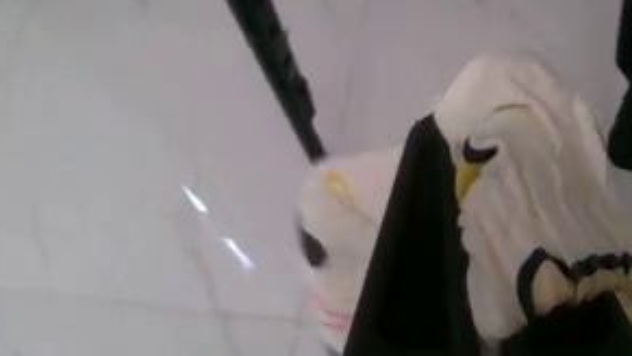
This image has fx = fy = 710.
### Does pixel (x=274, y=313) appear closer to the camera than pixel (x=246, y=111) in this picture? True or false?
True.

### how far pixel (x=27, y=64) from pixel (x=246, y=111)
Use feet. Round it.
2

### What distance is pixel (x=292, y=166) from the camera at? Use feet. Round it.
4

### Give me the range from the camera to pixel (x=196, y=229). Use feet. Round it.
4

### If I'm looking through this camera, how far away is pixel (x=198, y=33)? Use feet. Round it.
5

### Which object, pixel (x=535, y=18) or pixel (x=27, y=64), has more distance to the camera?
pixel (x=27, y=64)

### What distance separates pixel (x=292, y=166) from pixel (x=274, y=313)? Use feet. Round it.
1

